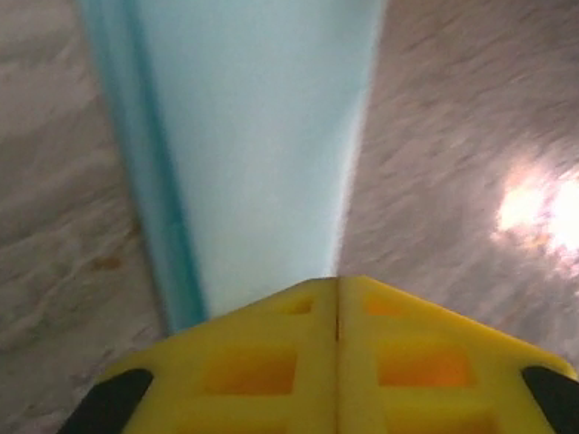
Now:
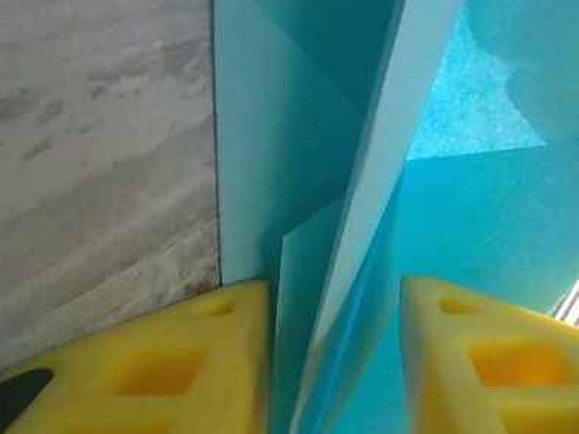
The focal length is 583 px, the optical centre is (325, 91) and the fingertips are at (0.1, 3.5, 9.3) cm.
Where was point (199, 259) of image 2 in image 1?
[103, 236]
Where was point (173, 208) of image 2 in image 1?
[66, 185]
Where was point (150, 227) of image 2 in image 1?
[42, 202]
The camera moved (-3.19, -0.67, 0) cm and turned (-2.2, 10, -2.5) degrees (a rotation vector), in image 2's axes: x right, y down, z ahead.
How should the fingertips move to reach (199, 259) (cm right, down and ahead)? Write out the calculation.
Same point in image 1: (103, 236)
Lens distortion: small
Corrected for the turn = (103, 236) rotated by (2.2, -10, 2.5) degrees = (-27, 211)
Disparity in x = -27 − 199 = -226 px
Pixels from centre = -27 − 325 = -352 px
Depth = (focal length × move right − pixels from centre × move ahead) / disparity = (583 × (-3.19) − (-352) × 0) / (-226) = (-1859.77 − 0) / (-226) = -1859.77 / (-226) = 8.2 cm
Right of the camera = (x − centre x) × depth / focal length = (199 − 325) × 8.2 / 583 = -1.8 cm
Down from the camera = (y − centre y) × depth / focal length = (259 − 91) × 8.2 / 583 = 2.4 cm
Offset = (right, down, depth) − fingertips = (-1.8, 2.4, 8.2) − (0.1, 3.5, 9.3) = (-1.9, -1.1, -1.1) cm
Between the fingers? maybe
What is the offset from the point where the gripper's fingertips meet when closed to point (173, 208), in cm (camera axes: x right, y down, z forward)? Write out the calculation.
Same point in image 1: (66, 185)
Lens distortion: small
Corrected for the turn = (66, 185) rotated by (2.2, -10, 2.5) degrees = (-70, 156)
Disparity in x = -70 − 173 = -243 px
Pixels from centre = -70 − 325 = -395 px
Depth = (focal length × move right − pixels from centre × move ahead) / disparity = (583 × (-3.19) − (-395) × 0) / (-243) = (-1859.77 − 0) / (-243) = -1859.77 / (-243) = 7.7 cm
Right of the camera = (x − centre x) × depth / focal length = (173 − 325) × 7.7 / 583 = -2.0 cm
Down from the camera = (y − centre y) × depth / focal length = (208 − 91) × 7.7 / 583 = 1.5 cm
Offset = (right, down, depth) − fingertips = (-2.0, 1.5, 7.7) − (0.1, 3.5, 9.3) = (-2.1, -2.0, -1.6) cm
Between the fingers? no
